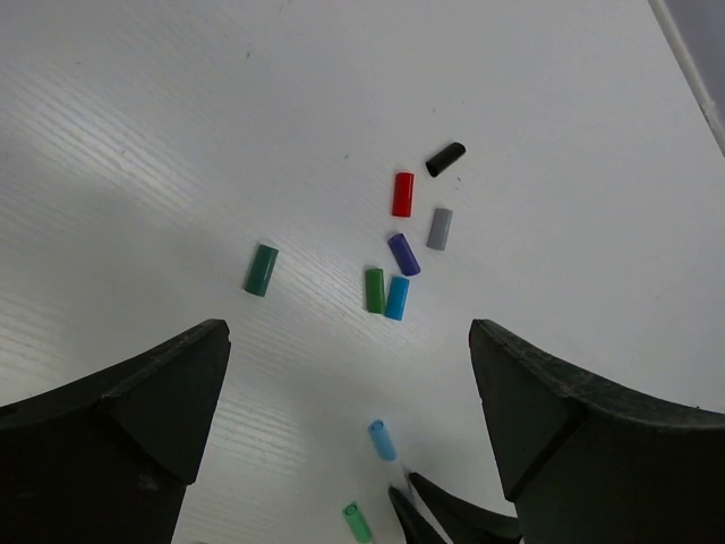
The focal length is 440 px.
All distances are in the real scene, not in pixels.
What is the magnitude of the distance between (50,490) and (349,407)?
259mm

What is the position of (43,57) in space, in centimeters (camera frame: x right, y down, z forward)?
(-15.0, -10.3, 20.4)

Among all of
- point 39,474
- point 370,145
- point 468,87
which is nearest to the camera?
point 39,474

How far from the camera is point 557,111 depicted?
37.1cm

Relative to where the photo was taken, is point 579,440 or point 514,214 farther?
point 514,214

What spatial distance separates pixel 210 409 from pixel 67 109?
173 millimetres

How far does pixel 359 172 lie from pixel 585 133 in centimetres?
23.2

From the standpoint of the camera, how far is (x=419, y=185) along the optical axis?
31.5 centimetres

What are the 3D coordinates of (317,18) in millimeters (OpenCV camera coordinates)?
(-29, -155, 262)

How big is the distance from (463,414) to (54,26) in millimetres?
365

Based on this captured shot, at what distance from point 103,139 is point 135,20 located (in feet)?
0.20

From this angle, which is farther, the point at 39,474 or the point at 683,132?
the point at 683,132

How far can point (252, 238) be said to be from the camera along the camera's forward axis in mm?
264

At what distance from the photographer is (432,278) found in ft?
1.09

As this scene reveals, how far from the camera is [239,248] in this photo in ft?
0.86

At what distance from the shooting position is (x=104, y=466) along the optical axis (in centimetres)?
8.0

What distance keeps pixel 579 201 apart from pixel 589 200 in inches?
0.58

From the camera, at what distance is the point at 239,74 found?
0.806 feet

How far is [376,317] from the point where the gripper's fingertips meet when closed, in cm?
16.7

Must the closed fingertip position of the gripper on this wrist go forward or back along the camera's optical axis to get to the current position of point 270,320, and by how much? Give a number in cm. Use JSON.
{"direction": "forward", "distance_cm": 12.8}

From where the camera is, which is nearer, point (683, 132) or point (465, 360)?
point (465, 360)

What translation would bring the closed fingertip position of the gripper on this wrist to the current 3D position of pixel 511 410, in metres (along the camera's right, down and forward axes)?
(0.042, 0.017, -0.039)

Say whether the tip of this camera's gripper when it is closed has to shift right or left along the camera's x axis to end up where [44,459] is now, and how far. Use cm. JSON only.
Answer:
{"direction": "left", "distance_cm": 4.2}

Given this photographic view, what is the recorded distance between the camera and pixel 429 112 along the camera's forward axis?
1.017 ft

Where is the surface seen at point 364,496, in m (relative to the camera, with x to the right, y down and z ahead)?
(-0.001, 0.166, 0.335)

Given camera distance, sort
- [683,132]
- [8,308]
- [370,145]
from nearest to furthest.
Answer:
1. [8,308]
2. [370,145]
3. [683,132]

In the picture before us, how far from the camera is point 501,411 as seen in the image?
11.8 cm
